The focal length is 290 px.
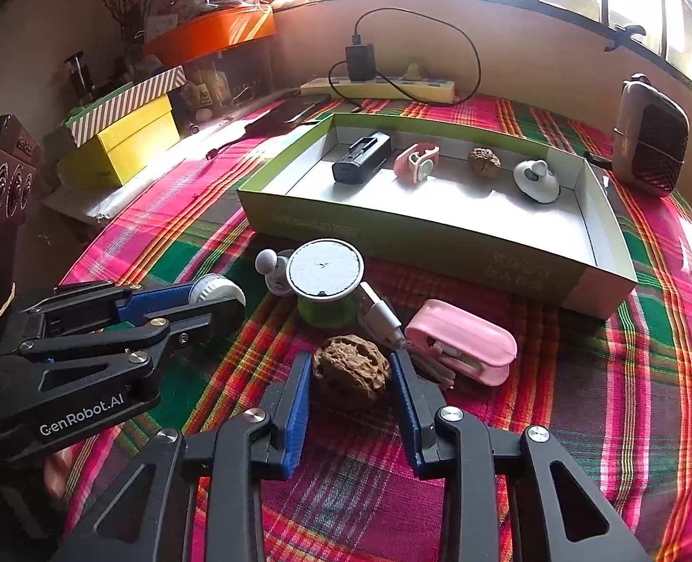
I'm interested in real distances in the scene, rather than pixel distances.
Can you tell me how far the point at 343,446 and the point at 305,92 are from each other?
51.6 centimetres

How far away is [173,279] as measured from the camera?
18.3 centimetres

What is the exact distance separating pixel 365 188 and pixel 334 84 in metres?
0.323

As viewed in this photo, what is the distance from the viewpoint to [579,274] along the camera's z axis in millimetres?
114

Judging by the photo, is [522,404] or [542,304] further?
[542,304]

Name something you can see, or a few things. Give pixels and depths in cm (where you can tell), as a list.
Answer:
- open box [446,245]: 14.0 cm
- pink stapler [463,340]: 10.8 cm
- plaid cloth [590,419]

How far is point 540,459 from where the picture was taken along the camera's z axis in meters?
0.052

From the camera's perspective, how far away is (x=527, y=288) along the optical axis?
136 mm

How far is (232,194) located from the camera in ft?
0.801

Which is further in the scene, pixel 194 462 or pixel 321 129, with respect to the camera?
pixel 321 129

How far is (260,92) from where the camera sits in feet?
1.693

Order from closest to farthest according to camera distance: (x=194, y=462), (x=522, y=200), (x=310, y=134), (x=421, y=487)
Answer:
(x=194, y=462)
(x=421, y=487)
(x=522, y=200)
(x=310, y=134)

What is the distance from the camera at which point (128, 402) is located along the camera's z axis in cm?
6.8

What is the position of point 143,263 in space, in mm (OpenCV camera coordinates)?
(-166, -15, 201)

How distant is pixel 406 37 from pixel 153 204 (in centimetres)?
50.7

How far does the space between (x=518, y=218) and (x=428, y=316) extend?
12.4 centimetres

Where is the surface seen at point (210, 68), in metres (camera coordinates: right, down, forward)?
(-0.251, -0.394, 0.395)

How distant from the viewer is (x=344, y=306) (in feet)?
0.463
